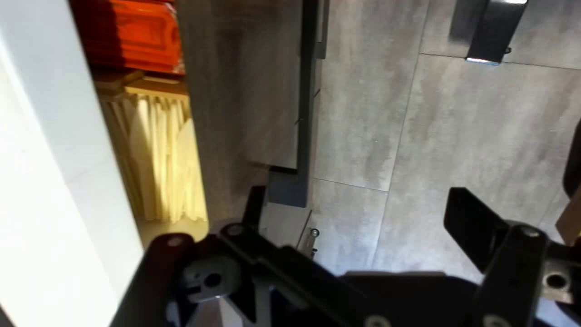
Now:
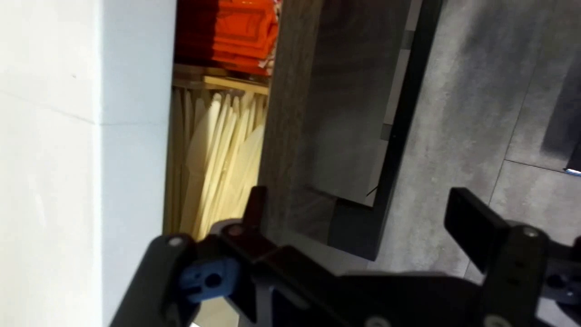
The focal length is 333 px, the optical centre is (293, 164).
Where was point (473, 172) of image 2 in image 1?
[394, 69]
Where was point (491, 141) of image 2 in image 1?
[407, 37]
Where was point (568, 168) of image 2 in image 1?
[468, 57]
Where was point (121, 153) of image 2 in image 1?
[85, 193]
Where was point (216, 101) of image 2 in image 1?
[142, 100]
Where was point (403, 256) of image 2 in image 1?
[343, 154]
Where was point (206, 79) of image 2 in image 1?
[127, 89]
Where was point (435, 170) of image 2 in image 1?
[361, 73]
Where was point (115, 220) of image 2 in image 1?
[97, 238]
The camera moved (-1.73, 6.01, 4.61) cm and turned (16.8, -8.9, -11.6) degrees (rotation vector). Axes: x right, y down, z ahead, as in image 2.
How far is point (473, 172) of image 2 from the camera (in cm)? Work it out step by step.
In image 1: (394, 69)
Lens distortion: small
Without the rotation = (394, 69) rotated by (-16.8, 8.9, 11.6) degrees = (458, 194)
Disparity in y = 194 - 172 = 22 px
Pixels from centre = 194 - 164 = 30 px
Depth = (focal length * move down - pixels from centre * move ahead) / disparity = (333 * 6.01 - 30 * 4.61) / 22 = (2001.33 - 138.3) / 22 = 1863.03 / 22 = 84.7 cm
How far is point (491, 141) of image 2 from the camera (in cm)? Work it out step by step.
In image 1: (407, 37)
Lens distortion: small
Without the rotation = (407, 37) rotated by (-16.8, 8.9, 11.6) degrees = (474, 165)
Disparity in y = 165 - 141 = 24 px
Pixels from centre = 165 - 164 = 1 px
Depth = (focal length * move down - pixels from centre * move ahead) / disparity = (333 * 6.01 - 1 * 4.61) / 24 = (2001.33 - 4.61) / 24 = 1996.72 / 24 = 83.2 cm
